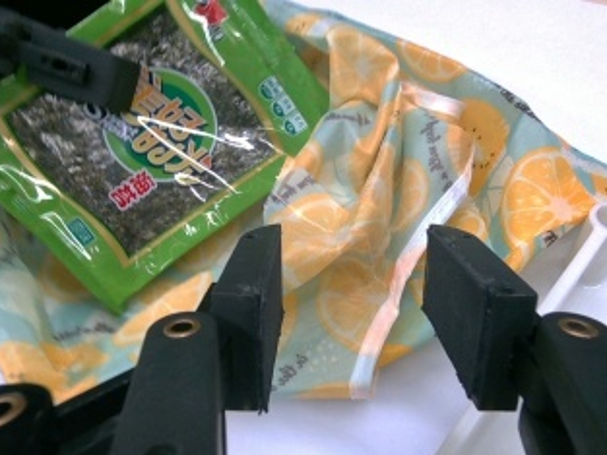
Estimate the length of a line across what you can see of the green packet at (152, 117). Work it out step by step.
Real size ≈ 14.5 cm
Edges: (22, 222), (271, 24)
Size in pixels = √((271 - 22)² + (222 - 24)²) = 318 px
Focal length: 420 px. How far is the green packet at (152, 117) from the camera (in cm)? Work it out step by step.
Distance from the camera = focal length · real size / size in pixels = 420 · 14.5 / 318 = 19.2 cm
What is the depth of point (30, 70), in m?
0.170
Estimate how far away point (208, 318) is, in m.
0.070
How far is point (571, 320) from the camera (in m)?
0.068
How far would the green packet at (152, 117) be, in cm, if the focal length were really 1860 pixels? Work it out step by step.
Distance from the camera = focal length · real size / size in pixels = 1860 · 14.5 / 318 = 84.8 cm
